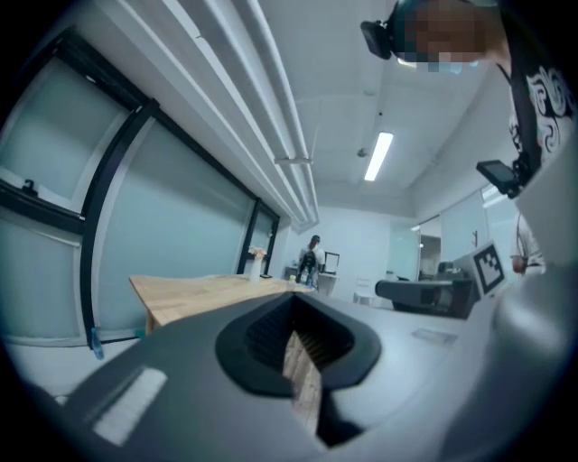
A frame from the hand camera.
Query: In this picture, how far from the camera is pixel [262, 241] in feet? A rough figure will do. Format: JSON
Result: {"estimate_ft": 9}
Query: In this picture, how far from the camera is pixel [346, 143] in feet? A rough figure will do. Format: JSON
Result: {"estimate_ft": 9}
Query: In this picture, how far from the camera is pixel [289, 260] in feet? A rough figure will do. Format: JSON
Result: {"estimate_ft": 12}
